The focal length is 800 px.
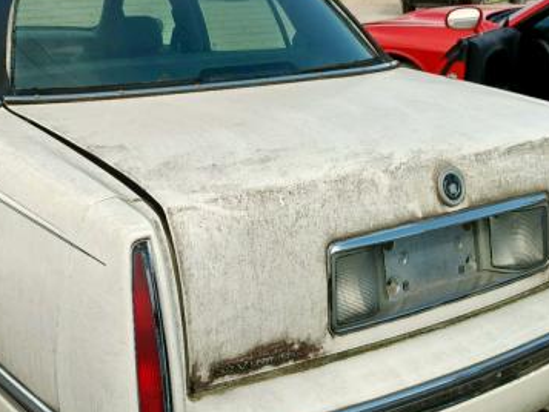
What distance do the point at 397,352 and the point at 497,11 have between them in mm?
4231

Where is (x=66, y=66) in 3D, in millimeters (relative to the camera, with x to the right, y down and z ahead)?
(-661, -444, 2495)

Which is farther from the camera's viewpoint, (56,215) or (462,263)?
(462,263)

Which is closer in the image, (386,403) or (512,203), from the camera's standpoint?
(386,403)

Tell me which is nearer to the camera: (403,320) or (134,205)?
(134,205)

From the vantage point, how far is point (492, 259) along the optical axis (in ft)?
7.00

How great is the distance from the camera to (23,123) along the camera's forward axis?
2146 millimetres

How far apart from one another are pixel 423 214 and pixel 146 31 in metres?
1.29

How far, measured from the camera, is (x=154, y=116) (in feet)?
7.34

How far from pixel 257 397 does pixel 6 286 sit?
618mm

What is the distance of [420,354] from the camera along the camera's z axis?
6.38ft

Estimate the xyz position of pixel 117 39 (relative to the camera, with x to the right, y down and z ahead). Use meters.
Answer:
(-0.53, -0.57, 2.67)

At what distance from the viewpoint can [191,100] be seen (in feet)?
7.97

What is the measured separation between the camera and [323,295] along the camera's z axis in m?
1.81

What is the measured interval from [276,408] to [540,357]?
790mm

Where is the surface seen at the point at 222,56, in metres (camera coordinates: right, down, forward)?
(-0.18, -0.53, 2.80)

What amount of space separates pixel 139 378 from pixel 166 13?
173 centimetres

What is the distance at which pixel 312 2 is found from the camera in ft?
10.5

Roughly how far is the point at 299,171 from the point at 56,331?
645 millimetres

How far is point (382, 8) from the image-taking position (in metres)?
19.0

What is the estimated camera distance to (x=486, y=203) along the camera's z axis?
6.78ft
